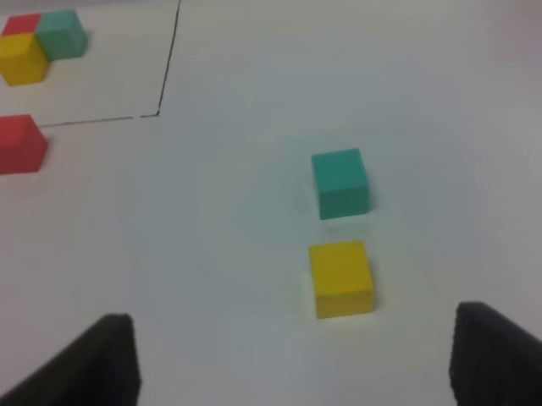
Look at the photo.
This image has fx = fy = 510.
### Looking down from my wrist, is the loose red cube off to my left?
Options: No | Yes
Yes

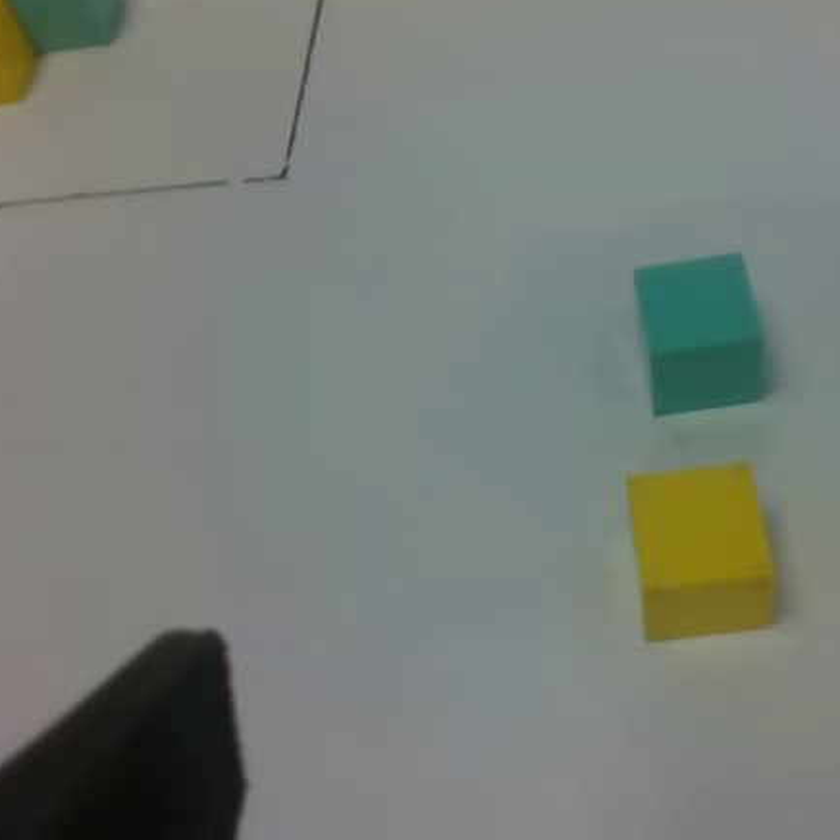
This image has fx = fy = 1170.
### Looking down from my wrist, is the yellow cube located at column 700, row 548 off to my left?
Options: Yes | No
No

